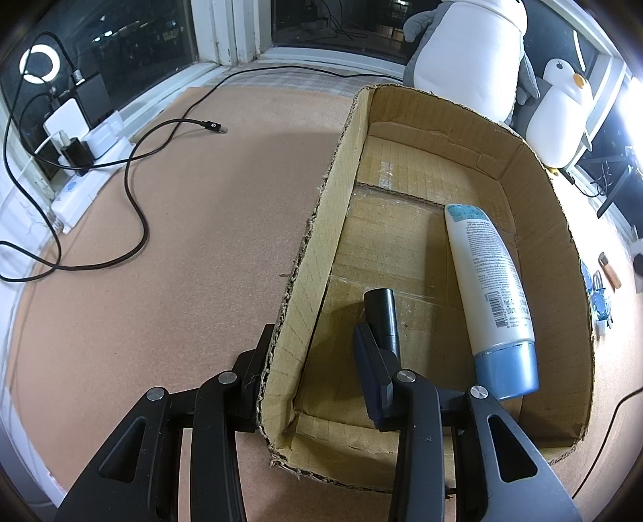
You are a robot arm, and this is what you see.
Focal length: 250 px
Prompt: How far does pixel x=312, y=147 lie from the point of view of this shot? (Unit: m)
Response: 0.207

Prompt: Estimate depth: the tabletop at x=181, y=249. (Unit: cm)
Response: 15.3

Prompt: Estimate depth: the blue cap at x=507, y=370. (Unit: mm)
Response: 94

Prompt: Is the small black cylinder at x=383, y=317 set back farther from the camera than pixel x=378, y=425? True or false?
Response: True.

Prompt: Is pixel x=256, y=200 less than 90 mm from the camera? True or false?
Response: False.

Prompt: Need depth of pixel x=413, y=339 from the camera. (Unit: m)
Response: 0.127

